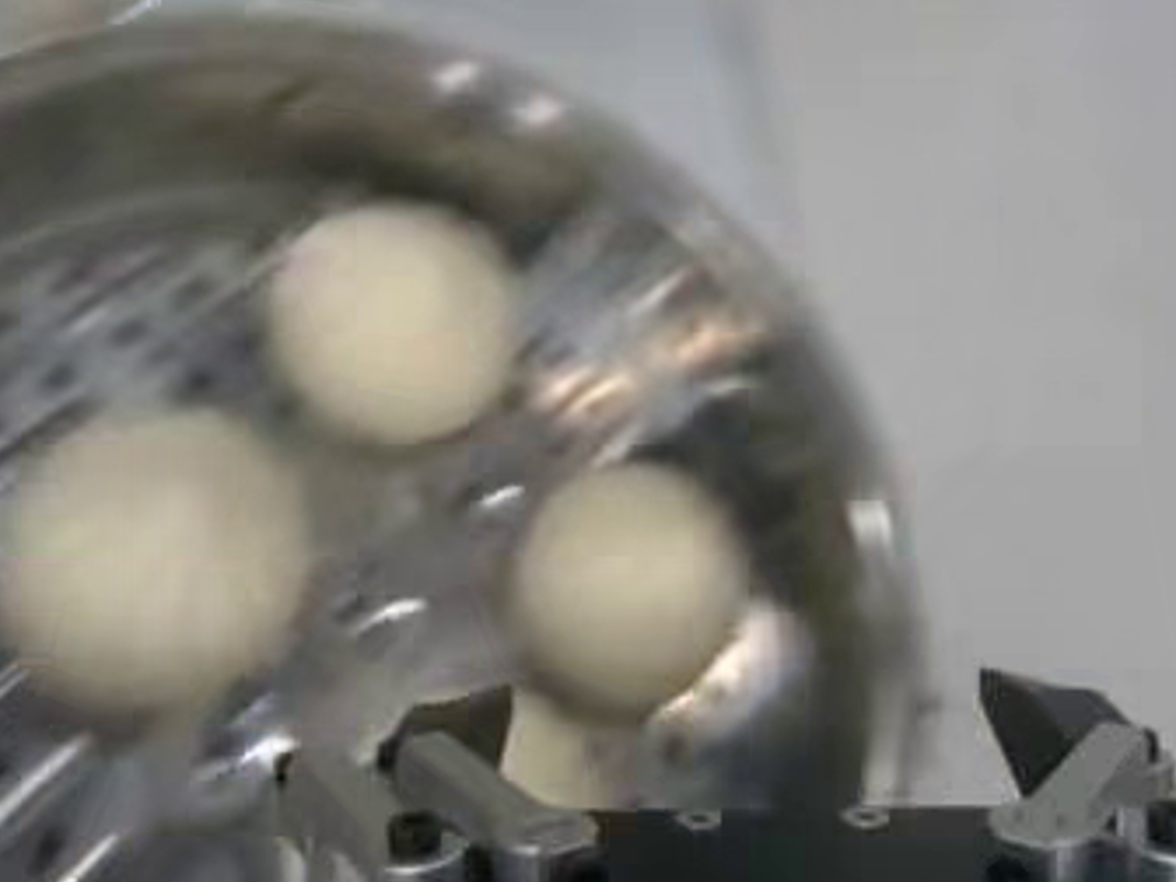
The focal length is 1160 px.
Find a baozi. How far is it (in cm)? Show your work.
Location: (155, 551)
Edges: (155, 411), (155, 708)
Size in pixels = 708 − 411 = 297 px
Real size ≈ 7.1 cm
Distance from the camera = focal length × real size ÷ size in pixels = 1160 × 7.1 ÷ 297 = 27.7 cm
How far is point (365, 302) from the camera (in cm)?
31.6
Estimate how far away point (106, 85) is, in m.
0.299
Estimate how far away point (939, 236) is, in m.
0.627
